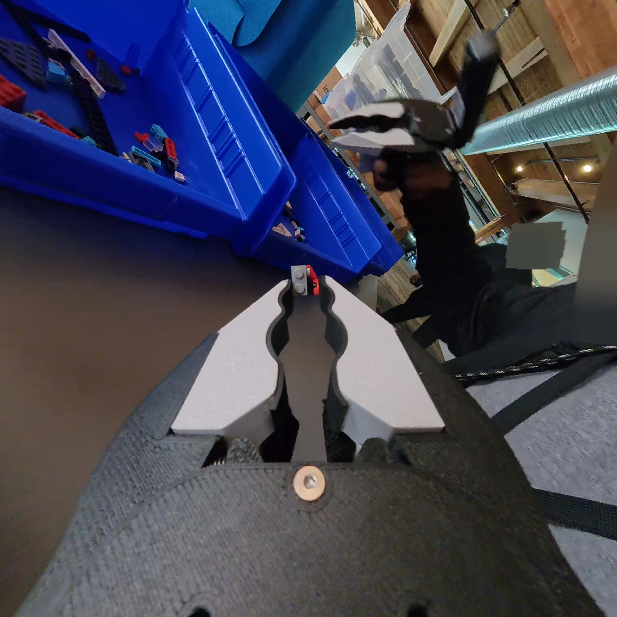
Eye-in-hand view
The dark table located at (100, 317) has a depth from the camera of 6 inches.
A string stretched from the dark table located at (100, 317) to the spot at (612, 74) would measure 135 inches.
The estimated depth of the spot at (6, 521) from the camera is 4 inches.
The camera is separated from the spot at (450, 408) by 3 inches.
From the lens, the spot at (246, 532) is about 2 inches away.
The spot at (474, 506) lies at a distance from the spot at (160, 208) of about 8 inches.
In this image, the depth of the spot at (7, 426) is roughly 4 inches.
